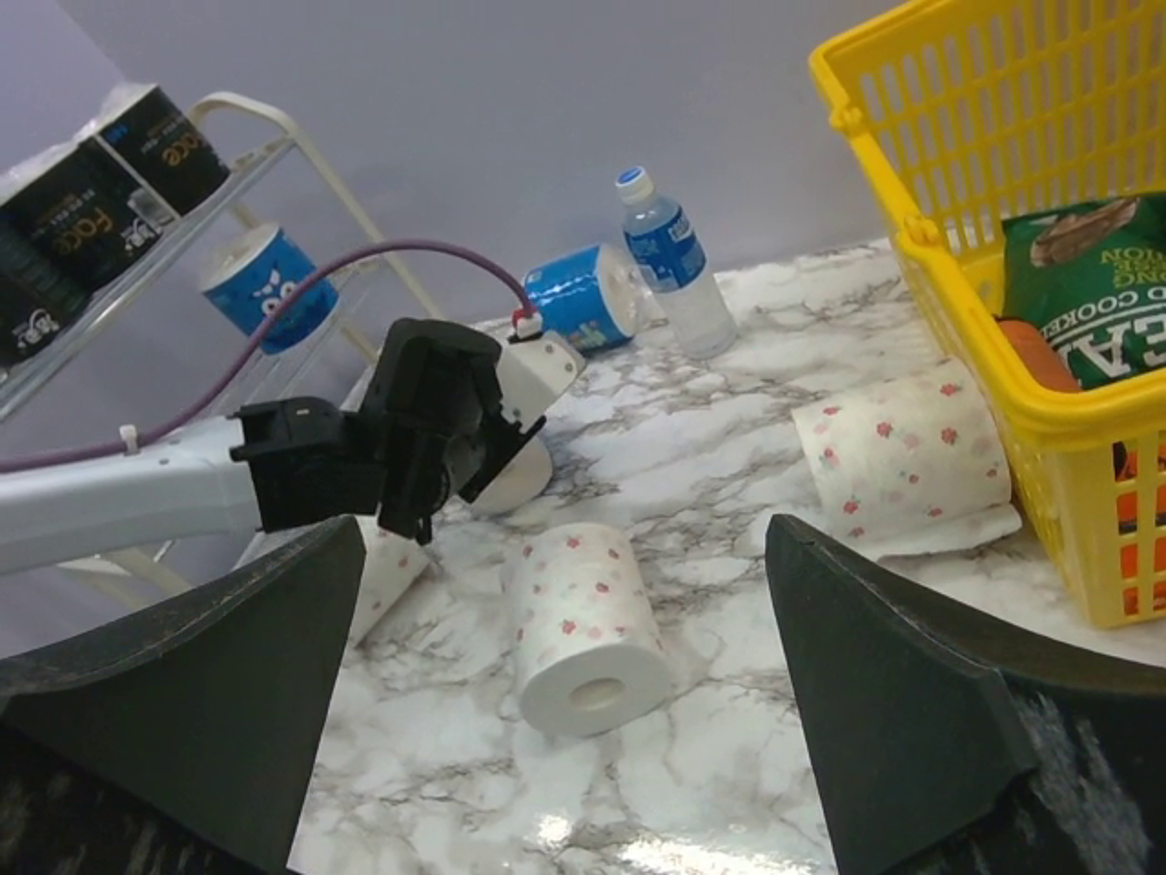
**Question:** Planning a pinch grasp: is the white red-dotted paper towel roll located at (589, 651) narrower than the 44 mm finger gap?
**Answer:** no

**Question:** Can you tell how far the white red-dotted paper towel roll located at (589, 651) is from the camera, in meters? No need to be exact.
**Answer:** 0.46 m

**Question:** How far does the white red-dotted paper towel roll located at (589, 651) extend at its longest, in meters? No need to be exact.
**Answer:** 0.15 m

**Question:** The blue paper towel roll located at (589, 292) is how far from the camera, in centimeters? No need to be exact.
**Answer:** 79 cm

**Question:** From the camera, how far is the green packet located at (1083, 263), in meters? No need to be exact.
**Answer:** 0.51 m

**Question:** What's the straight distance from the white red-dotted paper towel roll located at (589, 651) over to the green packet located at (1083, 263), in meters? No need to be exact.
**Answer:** 0.45 m

